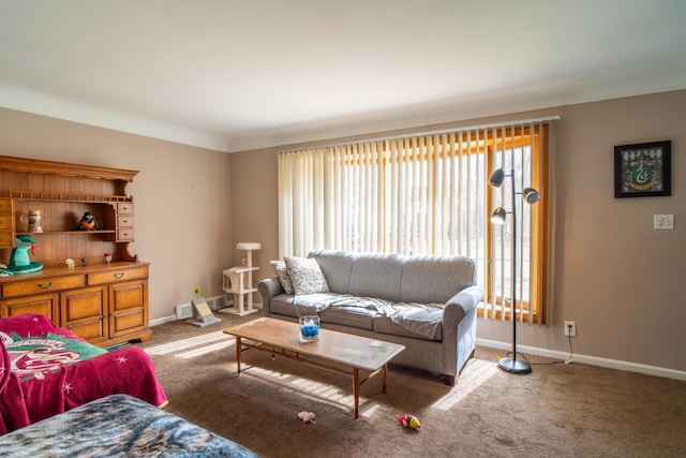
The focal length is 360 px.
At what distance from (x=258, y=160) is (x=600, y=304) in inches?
175

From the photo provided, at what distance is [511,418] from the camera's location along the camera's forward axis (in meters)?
2.37

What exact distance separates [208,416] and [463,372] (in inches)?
80.1

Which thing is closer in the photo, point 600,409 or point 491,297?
point 600,409

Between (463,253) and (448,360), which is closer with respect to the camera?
(448,360)

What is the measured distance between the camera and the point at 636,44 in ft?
8.23

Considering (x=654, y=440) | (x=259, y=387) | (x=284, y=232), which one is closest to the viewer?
(x=654, y=440)

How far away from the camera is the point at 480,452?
6.66 feet

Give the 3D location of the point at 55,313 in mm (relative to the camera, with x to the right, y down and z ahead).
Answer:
(-2553, 751, 3213)

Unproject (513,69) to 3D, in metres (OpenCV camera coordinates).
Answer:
(1.38, -1.29, 2.92)

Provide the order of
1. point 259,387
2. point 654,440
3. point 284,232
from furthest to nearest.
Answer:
point 284,232, point 259,387, point 654,440

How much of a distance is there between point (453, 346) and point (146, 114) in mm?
4070

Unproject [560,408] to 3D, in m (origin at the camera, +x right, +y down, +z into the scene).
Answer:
(1.49, 1.23, 2.49)

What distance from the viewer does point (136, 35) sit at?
2373mm

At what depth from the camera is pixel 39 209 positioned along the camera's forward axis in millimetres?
3559

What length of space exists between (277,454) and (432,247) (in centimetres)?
255

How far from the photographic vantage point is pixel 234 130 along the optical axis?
4.96 m

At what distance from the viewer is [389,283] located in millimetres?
3795

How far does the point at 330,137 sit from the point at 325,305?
88.7 inches

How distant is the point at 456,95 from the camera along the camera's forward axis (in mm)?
3553

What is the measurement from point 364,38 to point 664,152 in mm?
2595

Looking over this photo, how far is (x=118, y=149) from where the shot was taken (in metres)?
4.18

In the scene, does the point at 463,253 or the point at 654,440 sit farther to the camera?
the point at 463,253
